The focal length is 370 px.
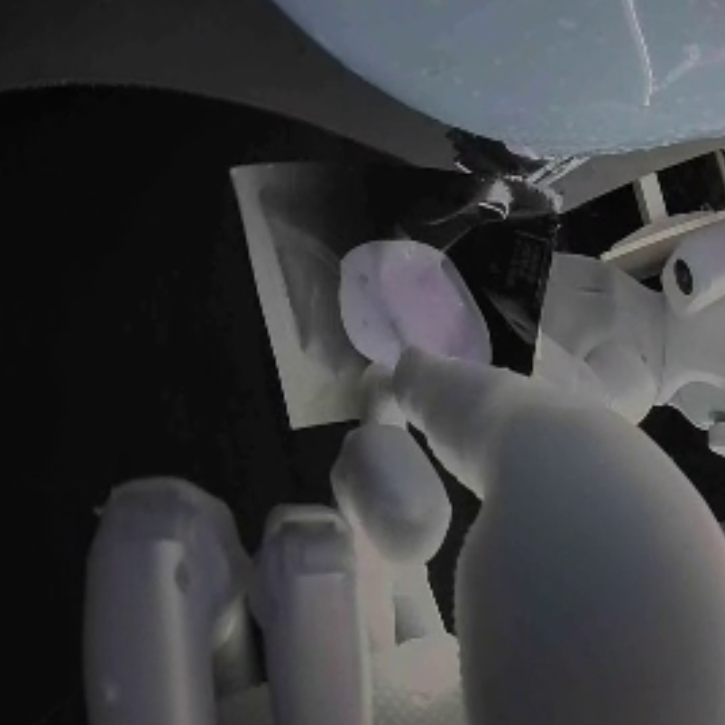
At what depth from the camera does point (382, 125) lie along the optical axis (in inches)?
12.52

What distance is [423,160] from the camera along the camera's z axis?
0.38m

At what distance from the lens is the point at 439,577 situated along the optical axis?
2.460ft

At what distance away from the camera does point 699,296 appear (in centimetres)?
15.1
